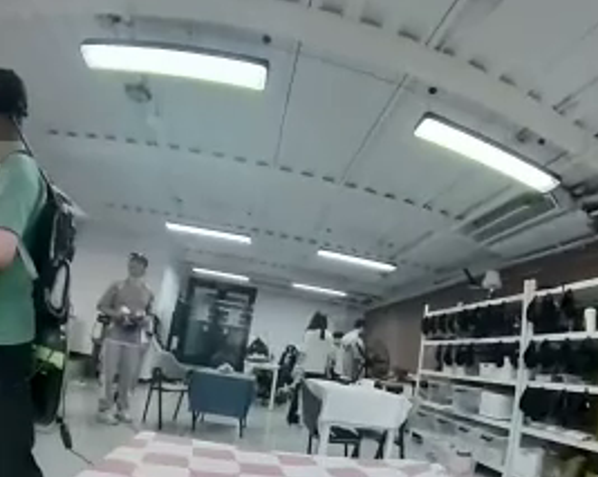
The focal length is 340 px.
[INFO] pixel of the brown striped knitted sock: No brown striped knitted sock in this image.
[INFO] line length the tablecloth @ <193, 473> to the spot at pixel <581, 305>: 11.0ft.
